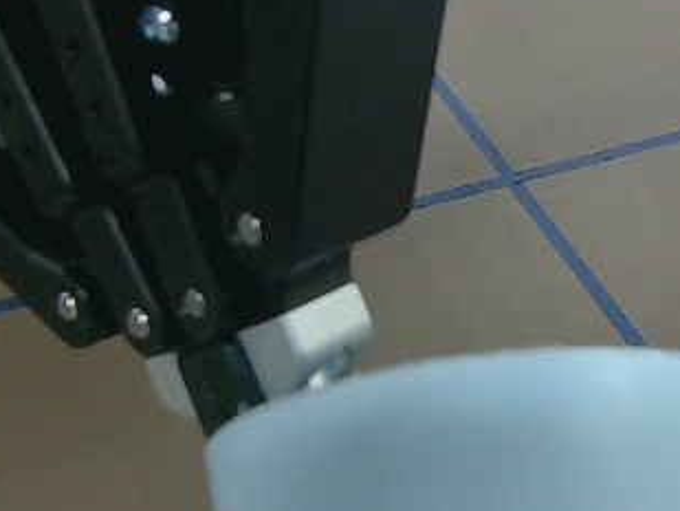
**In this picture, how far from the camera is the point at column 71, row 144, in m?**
0.178 metres

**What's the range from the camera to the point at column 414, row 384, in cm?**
11.5 centimetres

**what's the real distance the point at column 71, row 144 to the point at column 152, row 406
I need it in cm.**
34.3 centimetres

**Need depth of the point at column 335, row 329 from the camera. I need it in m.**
0.163 metres

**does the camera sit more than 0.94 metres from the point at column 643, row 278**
No

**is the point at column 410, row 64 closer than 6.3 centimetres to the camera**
No

